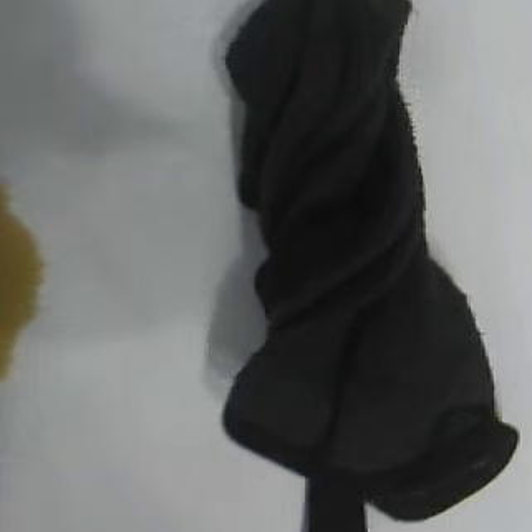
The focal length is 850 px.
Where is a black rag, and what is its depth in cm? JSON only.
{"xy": [367, 388], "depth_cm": 20.1}
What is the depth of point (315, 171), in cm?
20.6
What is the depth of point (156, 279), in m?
0.237
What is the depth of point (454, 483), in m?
0.210
